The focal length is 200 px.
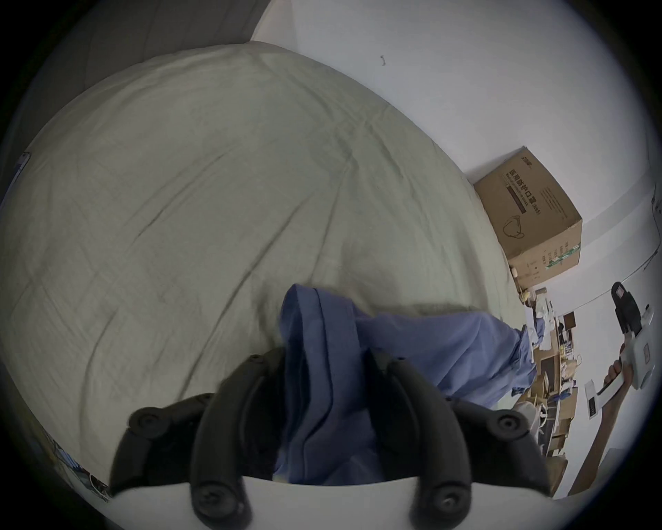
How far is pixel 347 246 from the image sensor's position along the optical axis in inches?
5.97

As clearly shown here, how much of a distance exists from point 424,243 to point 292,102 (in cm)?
27.0

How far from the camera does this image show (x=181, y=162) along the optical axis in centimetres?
10.4

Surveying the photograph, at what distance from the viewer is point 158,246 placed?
80 mm

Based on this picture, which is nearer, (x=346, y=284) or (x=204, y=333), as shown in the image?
(x=204, y=333)

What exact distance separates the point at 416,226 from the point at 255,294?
20.6 centimetres

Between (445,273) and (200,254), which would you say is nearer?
(200,254)

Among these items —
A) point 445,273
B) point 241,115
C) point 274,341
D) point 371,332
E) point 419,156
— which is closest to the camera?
point 274,341

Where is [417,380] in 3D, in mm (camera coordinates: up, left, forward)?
(-49, -37, 70)

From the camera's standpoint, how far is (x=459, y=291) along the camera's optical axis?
0.762ft

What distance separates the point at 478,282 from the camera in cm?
29.6

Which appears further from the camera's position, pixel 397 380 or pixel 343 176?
pixel 343 176

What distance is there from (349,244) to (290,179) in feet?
0.239

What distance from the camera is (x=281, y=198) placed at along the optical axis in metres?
0.137

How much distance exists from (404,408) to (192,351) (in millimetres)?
97

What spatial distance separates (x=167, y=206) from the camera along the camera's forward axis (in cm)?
9.0

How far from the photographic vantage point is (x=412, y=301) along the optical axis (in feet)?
0.552

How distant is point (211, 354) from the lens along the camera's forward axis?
77 millimetres

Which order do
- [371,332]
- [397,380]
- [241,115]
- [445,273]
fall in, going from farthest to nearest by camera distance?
[445,273] > [241,115] > [371,332] > [397,380]

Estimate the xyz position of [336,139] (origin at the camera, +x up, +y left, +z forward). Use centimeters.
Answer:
(16.4, -0.7, 22.2)

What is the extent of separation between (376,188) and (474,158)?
1192mm

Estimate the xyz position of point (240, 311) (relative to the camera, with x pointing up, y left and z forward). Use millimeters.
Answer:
(-24, 47, 94)

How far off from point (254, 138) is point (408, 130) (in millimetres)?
618
